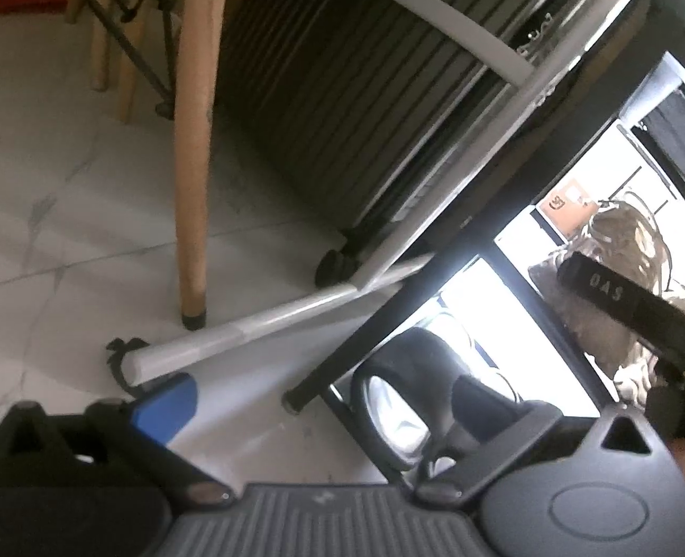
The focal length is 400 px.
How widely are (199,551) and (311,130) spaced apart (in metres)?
0.488

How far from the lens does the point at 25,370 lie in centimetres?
24.1

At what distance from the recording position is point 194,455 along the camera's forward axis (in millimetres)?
292

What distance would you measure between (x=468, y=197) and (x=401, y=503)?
21.23 inches

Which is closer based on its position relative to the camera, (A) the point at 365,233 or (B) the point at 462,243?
(B) the point at 462,243

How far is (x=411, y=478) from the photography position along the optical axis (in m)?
0.342

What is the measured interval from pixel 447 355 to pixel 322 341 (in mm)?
153

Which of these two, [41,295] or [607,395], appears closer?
[607,395]

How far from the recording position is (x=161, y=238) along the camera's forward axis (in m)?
0.424

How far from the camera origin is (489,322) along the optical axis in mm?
581

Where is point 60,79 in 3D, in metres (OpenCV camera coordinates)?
(-0.490, -0.357, 0.494)

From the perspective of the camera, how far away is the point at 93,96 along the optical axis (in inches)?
20.41

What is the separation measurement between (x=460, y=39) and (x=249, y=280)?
1.187ft

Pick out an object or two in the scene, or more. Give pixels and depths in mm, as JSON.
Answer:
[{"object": "pale tiled floor", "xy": [1, 242], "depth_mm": 287}, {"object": "wooden chair leg", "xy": [192, 162], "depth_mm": 272}, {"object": "black shoe", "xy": [403, 395], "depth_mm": 373}, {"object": "beige sneaker", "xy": [631, 236], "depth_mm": 252}]

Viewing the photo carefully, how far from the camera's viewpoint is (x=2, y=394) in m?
0.215

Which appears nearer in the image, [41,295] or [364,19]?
[41,295]

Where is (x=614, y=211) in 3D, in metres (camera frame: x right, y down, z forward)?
(0.235, -0.058, 0.276)

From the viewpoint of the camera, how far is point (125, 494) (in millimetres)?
52
